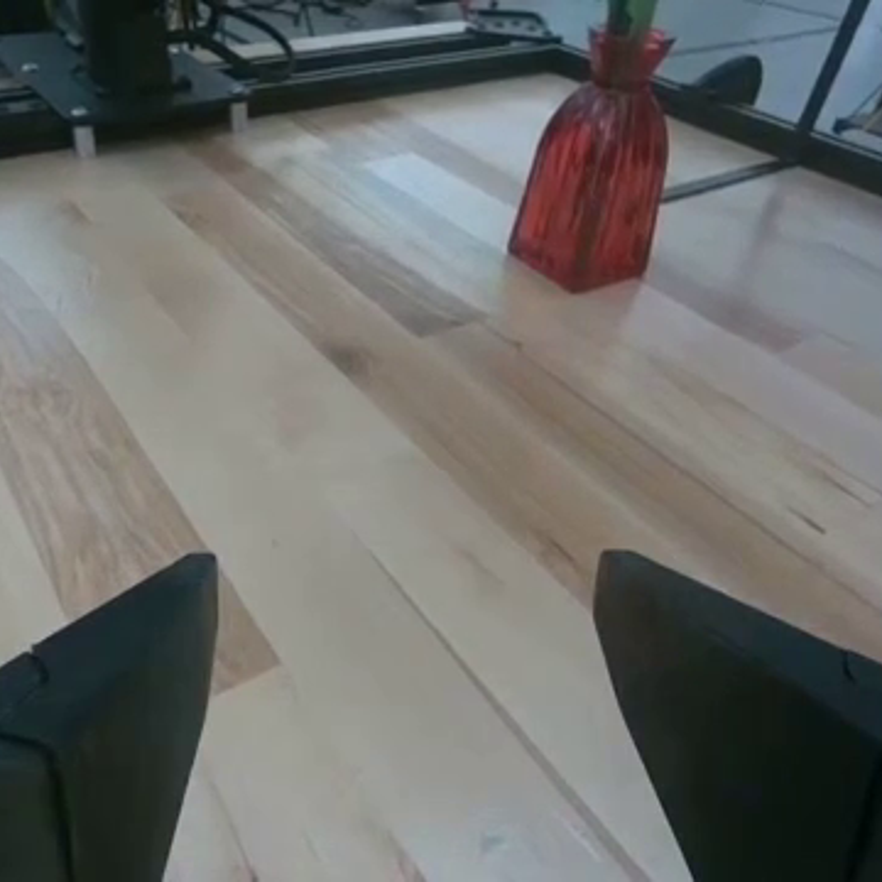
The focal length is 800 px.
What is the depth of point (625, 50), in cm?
33.4
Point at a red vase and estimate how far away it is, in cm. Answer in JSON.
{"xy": [594, 184], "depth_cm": 36.2}
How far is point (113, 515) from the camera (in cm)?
25.8
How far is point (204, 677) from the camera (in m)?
0.10
